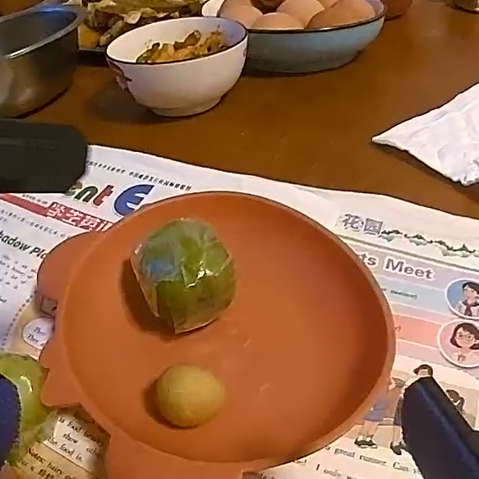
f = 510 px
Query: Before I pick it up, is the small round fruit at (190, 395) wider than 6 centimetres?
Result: No
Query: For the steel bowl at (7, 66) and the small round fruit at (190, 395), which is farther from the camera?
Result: The steel bowl
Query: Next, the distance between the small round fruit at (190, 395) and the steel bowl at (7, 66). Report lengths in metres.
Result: 0.327 metres
